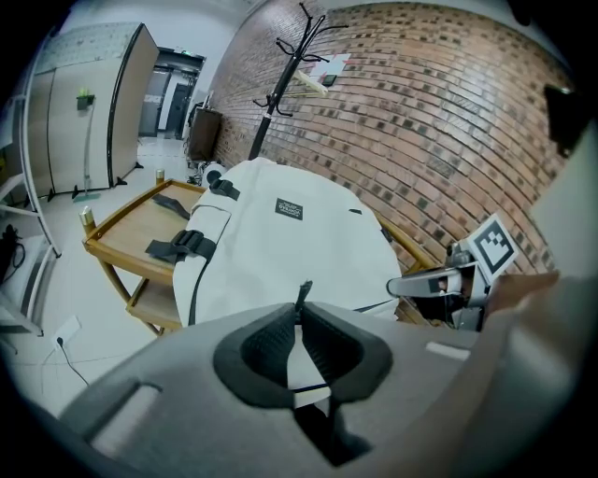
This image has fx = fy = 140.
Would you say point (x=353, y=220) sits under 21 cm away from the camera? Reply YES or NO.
NO.
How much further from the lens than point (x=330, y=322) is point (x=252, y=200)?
Around 13.6 cm.
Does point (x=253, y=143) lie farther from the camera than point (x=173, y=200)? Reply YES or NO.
YES.
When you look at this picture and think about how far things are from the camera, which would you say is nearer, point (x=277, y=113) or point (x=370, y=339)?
Point (x=370, y=339).
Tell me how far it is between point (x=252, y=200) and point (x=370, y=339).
Around 21.2 cm.
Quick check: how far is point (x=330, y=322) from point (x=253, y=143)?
Around 88.7 cm.
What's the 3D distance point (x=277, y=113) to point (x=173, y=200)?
Around 126.6 cm.
